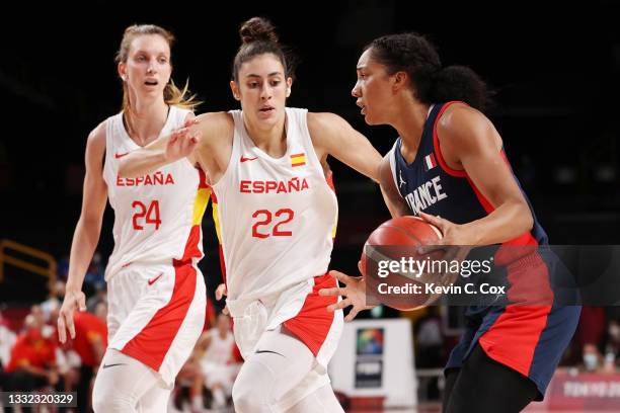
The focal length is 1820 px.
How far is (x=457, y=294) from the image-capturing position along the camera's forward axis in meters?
6.45

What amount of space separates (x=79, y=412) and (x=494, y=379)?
424 inches

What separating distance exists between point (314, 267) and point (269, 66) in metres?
0.93

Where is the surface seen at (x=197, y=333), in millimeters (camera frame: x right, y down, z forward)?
(-559, 630, 9000)

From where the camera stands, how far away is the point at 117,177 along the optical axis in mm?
9203

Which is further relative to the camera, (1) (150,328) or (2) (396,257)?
(1) (150,328)

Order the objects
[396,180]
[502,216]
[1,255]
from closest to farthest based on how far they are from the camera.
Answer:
1. [502,216]
2. [396,180]
3. [1,255]

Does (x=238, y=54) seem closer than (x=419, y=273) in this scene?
No

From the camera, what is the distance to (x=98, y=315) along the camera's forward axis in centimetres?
1722

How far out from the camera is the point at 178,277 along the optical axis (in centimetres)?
900

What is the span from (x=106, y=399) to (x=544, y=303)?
7.76 ft

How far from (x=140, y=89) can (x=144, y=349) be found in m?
1.66

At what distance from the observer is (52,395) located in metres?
9.45

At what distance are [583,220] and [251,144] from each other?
66.9 ft

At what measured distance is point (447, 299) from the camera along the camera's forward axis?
258 inches

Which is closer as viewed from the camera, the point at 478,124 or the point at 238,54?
the point at 478,124

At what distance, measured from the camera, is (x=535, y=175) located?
3197 cm

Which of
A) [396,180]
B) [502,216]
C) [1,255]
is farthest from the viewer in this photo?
[1,255]

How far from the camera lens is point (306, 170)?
809cm

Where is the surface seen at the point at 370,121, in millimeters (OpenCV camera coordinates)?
(236, -331, 7102)

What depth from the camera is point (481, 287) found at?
6418mm

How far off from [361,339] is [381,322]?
380 mm

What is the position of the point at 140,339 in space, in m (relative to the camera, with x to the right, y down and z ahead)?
(-0.78, 0.61, 8.37)
